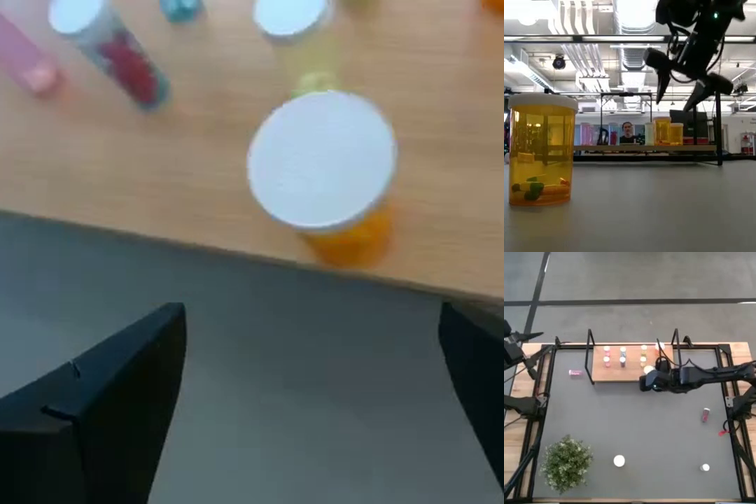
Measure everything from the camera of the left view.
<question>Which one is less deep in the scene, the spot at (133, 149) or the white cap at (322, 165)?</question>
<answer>The white cap at (322, 165).</answer>
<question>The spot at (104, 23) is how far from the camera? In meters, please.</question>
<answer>0.192 meters.</answer>
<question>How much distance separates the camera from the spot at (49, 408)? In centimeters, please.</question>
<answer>6.3 centimeters.</answer>
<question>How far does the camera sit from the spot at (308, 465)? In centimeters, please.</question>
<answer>21.5 centimeters.</answer>
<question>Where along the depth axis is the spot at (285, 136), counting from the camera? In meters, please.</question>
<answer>0.138 meters.</answer>
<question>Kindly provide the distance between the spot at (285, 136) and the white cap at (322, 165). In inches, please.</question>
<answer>0.6 inches.</answer>
